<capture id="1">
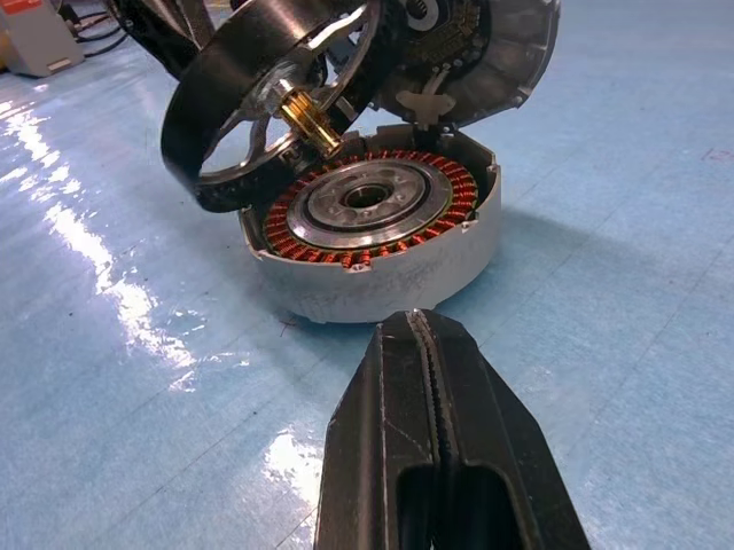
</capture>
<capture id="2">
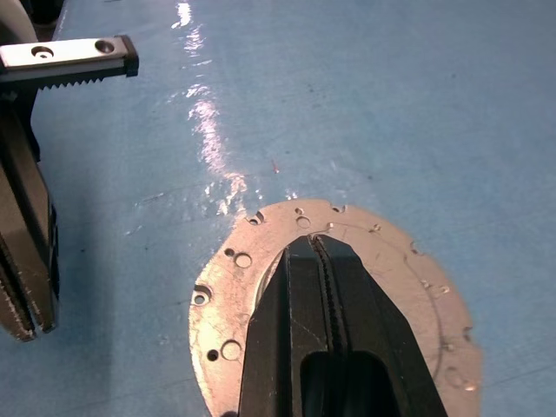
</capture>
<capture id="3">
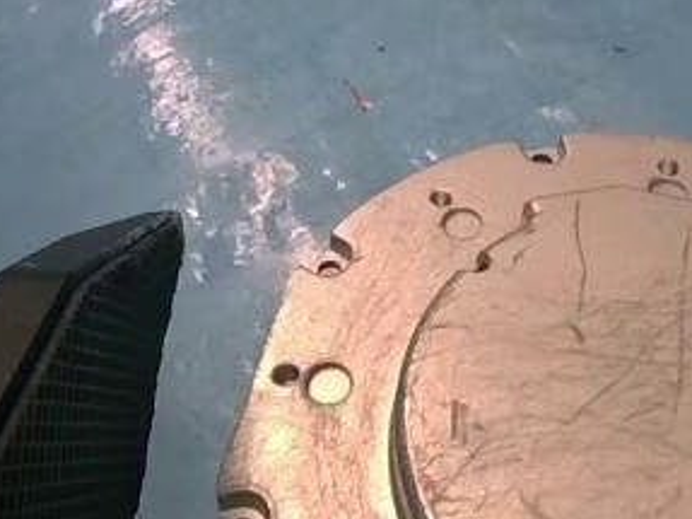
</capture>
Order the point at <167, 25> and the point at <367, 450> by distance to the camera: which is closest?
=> Pretty sure it's the point at <367, 450>.
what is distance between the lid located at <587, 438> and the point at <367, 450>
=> approx 2.2 centimeters
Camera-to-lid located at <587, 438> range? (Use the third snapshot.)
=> Approximately 9.6 centimeters.
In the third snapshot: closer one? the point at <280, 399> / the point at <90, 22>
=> The point at <280, 399>, I think.
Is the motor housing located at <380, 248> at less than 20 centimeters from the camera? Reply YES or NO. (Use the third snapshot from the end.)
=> YES
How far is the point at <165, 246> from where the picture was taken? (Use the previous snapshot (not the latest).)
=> 19.1 centimeters from the camera.
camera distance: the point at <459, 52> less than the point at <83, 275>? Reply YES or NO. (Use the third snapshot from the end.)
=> YES
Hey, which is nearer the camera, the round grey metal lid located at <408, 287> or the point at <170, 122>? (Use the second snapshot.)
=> Should be the round grey metal lid located at <408, 287>.
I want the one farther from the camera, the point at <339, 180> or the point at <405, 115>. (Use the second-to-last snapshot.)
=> The point at <405, 115> is more distant.
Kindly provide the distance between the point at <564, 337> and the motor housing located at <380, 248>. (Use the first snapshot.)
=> The distance is about 6.7 centimeters.
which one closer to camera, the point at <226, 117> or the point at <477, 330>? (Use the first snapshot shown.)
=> Looks like the point at <226, 117>.
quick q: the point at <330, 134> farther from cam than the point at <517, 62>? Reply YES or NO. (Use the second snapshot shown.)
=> NO
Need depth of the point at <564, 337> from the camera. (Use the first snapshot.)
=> That's 14.8 centimeters.
